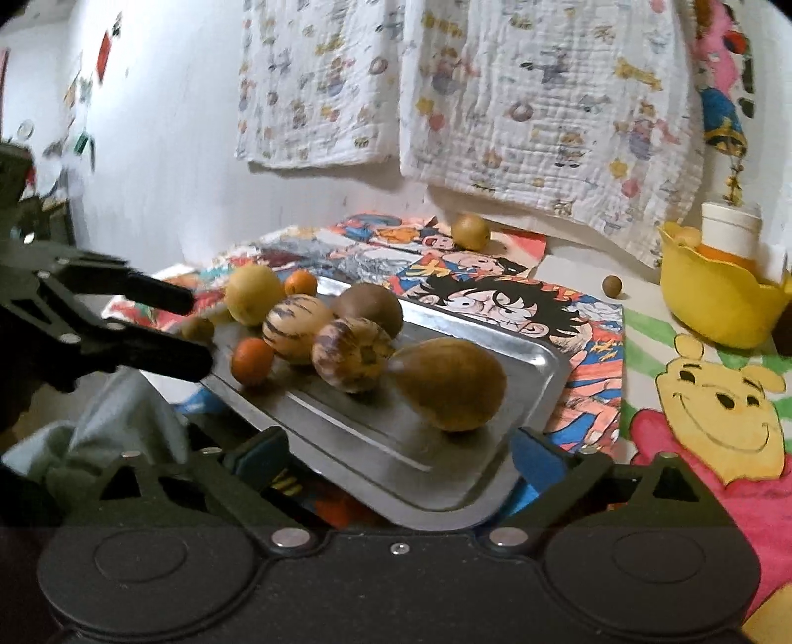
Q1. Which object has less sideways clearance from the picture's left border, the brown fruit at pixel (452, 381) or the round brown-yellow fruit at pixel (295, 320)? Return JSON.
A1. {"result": "the round brown-yellow fruit"}

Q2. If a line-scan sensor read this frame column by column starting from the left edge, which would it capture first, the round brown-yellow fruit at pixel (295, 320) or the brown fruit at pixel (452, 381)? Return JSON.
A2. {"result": "the round brown-yellow fruit"}

